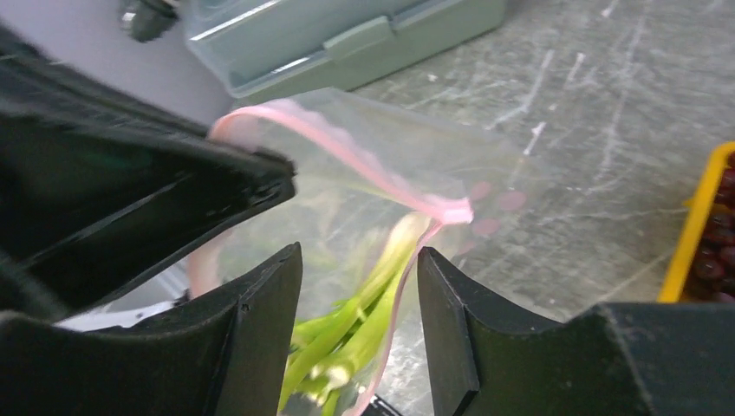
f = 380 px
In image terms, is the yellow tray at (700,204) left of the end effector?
No
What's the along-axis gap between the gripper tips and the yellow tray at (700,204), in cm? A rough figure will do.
17
